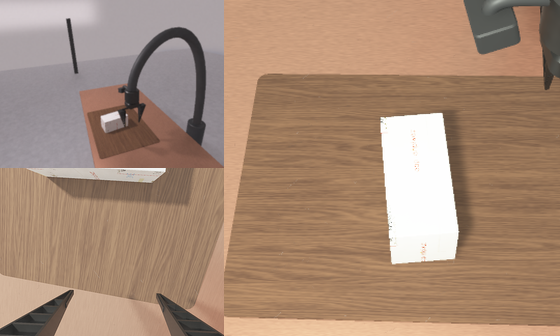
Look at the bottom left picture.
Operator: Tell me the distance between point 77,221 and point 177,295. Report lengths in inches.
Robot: 7.3
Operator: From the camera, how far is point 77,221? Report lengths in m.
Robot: 0.238
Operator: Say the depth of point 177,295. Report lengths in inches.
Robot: 10.2
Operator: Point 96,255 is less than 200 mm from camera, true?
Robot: Nope.
